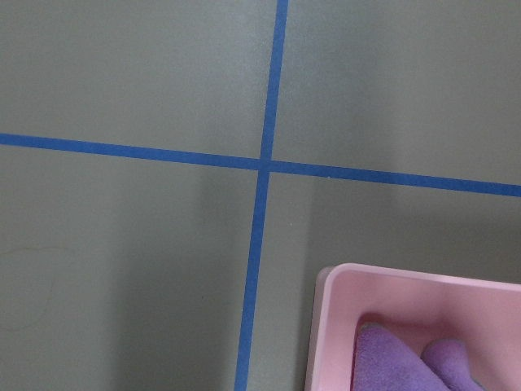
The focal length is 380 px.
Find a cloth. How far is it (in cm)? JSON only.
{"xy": [407, 358], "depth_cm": 27.3}
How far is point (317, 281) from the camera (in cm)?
30.7
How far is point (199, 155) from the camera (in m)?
0.332
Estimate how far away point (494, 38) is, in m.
0.340
